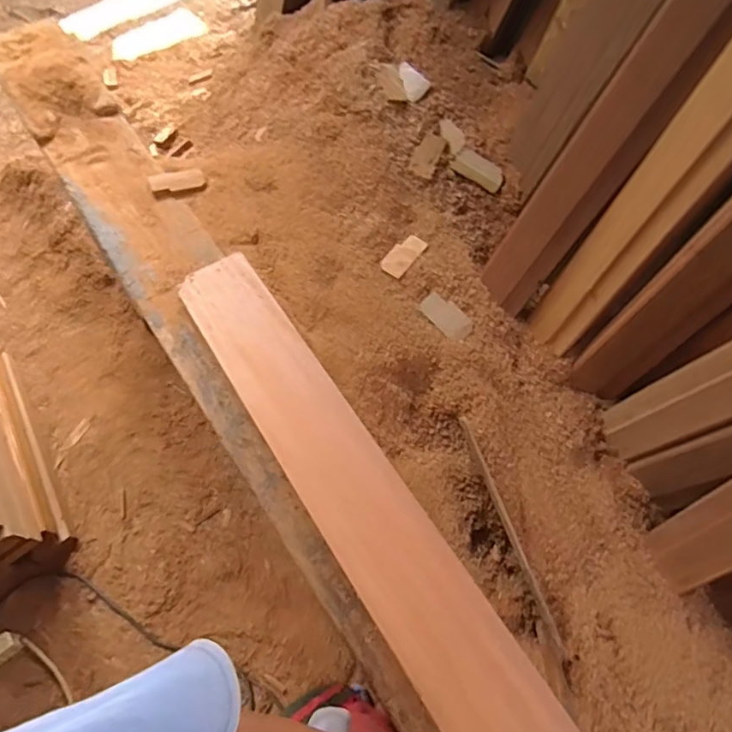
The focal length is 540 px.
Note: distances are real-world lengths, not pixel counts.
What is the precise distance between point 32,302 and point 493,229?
146.9cm

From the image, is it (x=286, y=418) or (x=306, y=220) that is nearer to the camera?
(x=286, y=418)

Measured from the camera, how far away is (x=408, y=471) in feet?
3.13

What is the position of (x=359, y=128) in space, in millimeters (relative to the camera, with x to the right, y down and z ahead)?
(-13, -476, 1112)

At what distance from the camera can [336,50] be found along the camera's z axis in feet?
3.99

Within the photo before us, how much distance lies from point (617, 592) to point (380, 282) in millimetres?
696

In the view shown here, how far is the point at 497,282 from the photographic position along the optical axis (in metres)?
1.02

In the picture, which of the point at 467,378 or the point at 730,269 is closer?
the point at 730,269

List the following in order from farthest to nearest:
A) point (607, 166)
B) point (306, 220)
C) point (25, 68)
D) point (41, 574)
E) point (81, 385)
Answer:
point (81, 385)
point (41, 574)
point (25, 68)
point (306, 220)
point (607, 166)

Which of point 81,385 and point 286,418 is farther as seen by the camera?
point 81,385

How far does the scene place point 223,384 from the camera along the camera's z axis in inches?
34.66

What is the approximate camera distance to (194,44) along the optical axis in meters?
2.35

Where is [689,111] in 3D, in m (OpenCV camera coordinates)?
(0.431, -0.337, 0.724)

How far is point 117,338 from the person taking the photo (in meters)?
1.64

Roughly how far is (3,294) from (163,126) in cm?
76.8

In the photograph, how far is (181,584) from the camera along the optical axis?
4.365 feet

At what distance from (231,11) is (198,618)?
245.3 cm

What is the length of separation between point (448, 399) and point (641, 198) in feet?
1.46

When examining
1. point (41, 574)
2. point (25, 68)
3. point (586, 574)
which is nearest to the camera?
point (586, 574)

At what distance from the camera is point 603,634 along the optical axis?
2.959 feet

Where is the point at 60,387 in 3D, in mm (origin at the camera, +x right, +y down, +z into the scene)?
(-901, 65, 1630)

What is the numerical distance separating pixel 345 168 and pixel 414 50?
325mm

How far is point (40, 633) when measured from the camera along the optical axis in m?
1.30
